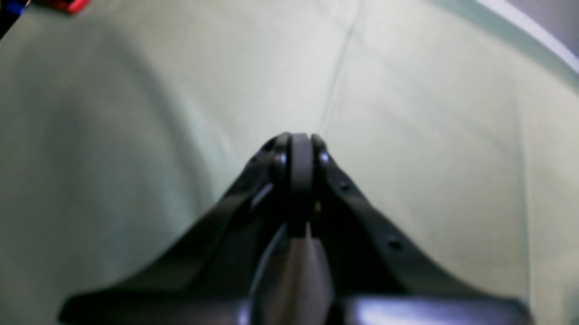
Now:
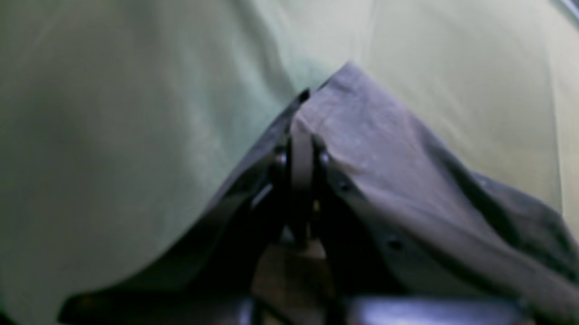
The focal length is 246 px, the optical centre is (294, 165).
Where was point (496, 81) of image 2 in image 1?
[459, 186]
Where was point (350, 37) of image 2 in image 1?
hidden
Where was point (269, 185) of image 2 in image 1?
on the gripper
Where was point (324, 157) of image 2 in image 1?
on the gripper
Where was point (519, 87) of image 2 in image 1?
[485, 190]
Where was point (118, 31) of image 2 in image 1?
[47, 181]
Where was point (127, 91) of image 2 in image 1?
[47, 254]
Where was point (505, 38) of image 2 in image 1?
[468, 133]
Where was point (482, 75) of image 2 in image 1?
[443, 182]
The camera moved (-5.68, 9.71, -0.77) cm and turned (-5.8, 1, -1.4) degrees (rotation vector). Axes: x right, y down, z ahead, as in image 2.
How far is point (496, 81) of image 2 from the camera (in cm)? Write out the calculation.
Same point in image 1: (459, 186)
Lens distortion: small
Without the rotation = (459, 186) rotated by (5.8, -1, 1.4) degrees = (452, 165)
Shift in y = 165 - 81 = 84 px
Pixels from centre = 165 - 165 = 0 px
Depth = (focal length * move down - pixels from centre * move ahead) / shift = (246 * 9.71 - 0 * (-0.77)) / 84 = (2388.66 - 0) / 84 = 2388.66 / 84 = 28.4 cm
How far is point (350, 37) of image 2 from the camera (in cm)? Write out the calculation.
Same point in image 1: hidden, so can't triangulate
Depth by eye ≈ 24.7 cm
